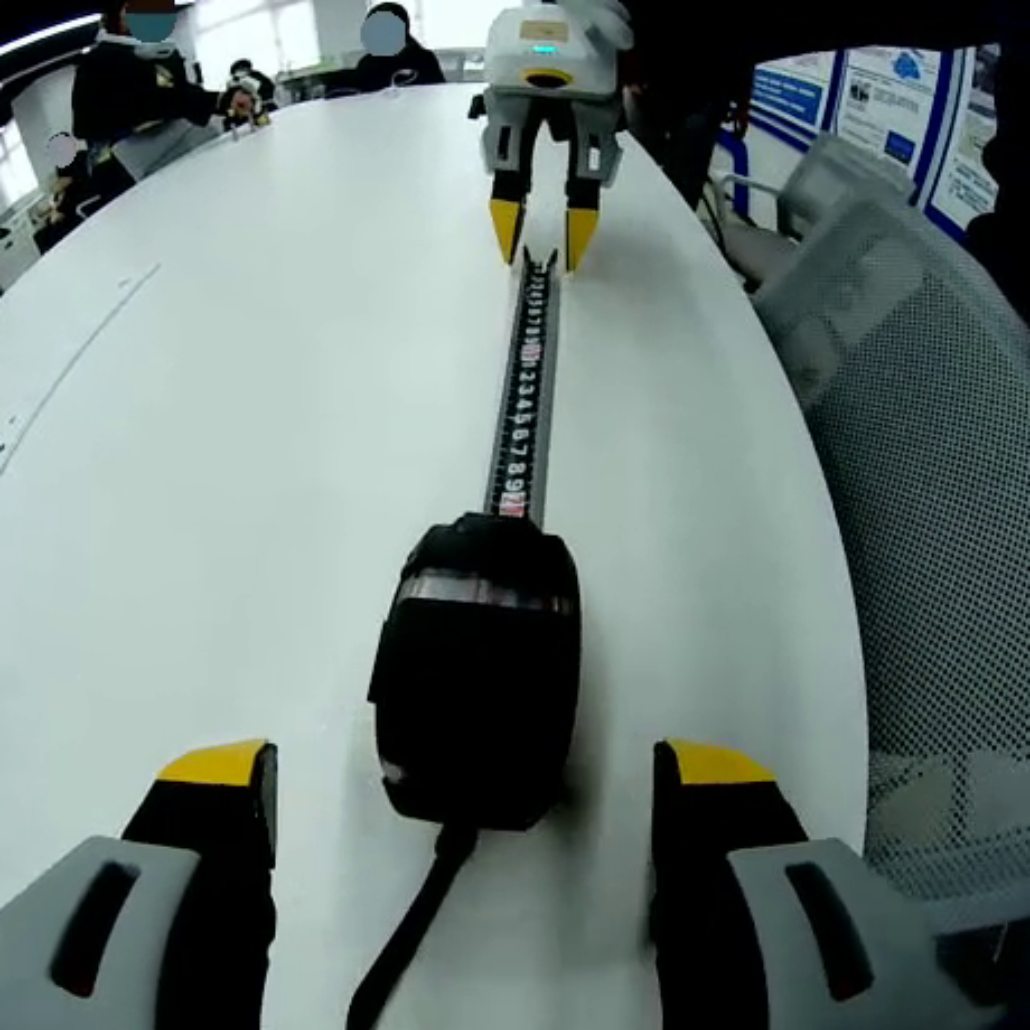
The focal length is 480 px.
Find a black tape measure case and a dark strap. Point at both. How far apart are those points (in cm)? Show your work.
Black tape measure case: pixel (480, 645), depth ~ 8.9 cm
Dark strap: pixel (455, 840), depth ~ 13.3 cm
Offset in the image plane ~ 8.1 cm
Depth offset = 13.3 - 8.9 = 4.4 cm
Total distance = sqrt(offset in the image plane**2 + depth offset**2) = sqrt(8.1**2 + 4.4**2) = 9.2 cm
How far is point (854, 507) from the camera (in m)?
0.22
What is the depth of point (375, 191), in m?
0.42
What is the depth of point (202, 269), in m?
0.35
